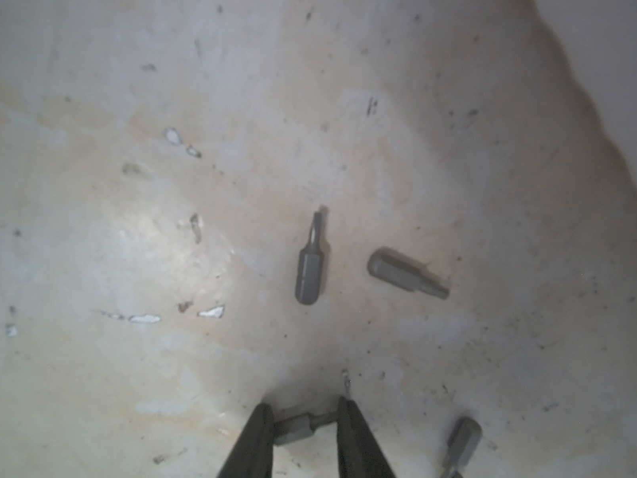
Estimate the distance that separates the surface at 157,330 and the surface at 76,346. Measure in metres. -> 0.028
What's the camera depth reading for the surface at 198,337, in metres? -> 0.084
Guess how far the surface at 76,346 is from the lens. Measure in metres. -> 0.084
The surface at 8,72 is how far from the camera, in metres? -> 0.065
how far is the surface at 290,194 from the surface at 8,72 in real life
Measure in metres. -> 0.076
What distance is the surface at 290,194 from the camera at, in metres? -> 0.076
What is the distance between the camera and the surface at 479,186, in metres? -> 0.078
